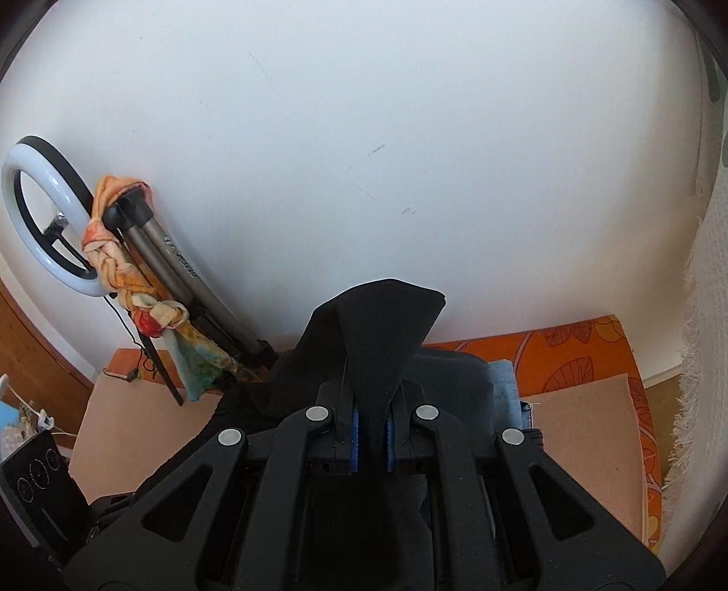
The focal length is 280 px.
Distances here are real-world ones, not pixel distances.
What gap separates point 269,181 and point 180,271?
126 millimetres

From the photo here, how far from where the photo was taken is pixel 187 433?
1.070 feet

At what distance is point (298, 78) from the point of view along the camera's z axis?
14.4 cm

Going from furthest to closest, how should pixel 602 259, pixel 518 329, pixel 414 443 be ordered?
pixel 518 329 > pixel 602 259 > pixel 414 443

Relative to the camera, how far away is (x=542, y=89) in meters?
0.12

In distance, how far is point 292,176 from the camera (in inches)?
7.76

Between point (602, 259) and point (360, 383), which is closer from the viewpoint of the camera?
point (360, 383)

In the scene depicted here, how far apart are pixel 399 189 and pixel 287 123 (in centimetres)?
9.4

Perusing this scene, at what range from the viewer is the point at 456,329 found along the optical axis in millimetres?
298

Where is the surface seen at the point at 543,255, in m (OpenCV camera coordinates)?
(0.158, -0.028, 0.212)

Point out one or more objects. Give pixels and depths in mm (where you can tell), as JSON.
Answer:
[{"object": "dark grey folded garment", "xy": [460, 382]}, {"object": "white fringed textile", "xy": [701, 364]}, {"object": "ring light", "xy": [41, 227]}, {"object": "black pants", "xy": [382, 332], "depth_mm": 94}, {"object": "orange leaf-print cloth", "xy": [569, 350], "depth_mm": 263}]

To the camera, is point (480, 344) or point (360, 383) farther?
point (480, 344)

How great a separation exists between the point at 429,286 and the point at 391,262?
1.74 inches

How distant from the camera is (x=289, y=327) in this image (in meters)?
0.33

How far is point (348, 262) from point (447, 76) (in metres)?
0.17

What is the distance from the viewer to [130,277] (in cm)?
17.5

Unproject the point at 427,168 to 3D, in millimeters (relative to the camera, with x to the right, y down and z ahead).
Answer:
(43, -82, 180)

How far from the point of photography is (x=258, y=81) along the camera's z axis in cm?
14.4
